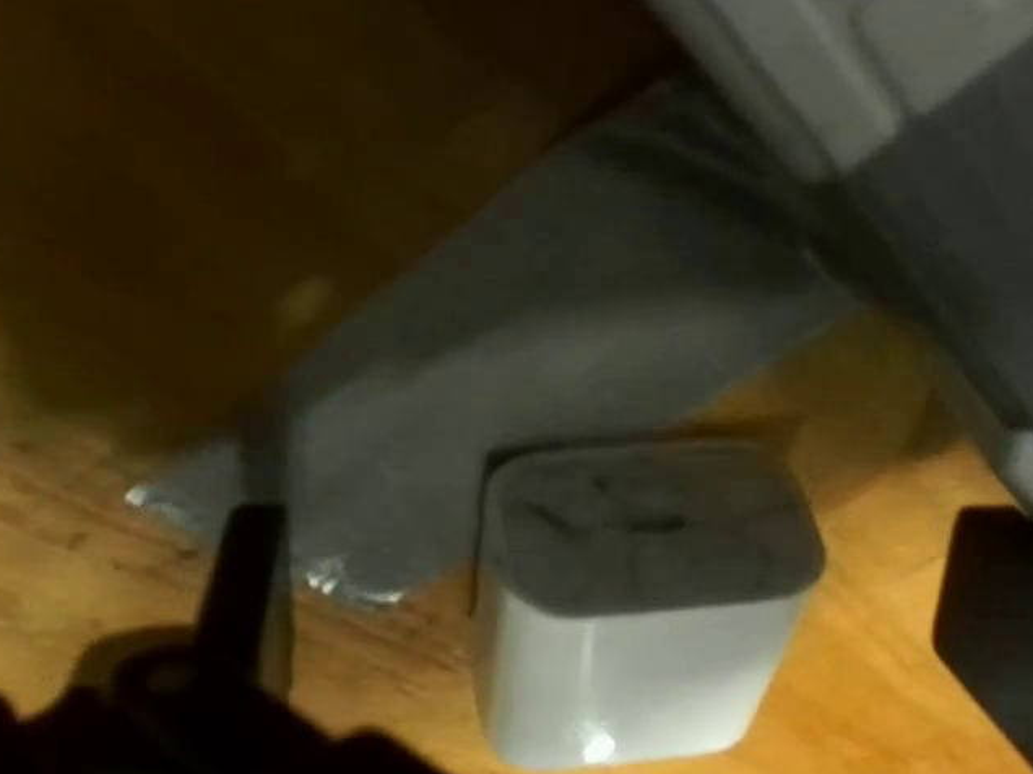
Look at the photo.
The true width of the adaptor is 44 mm.
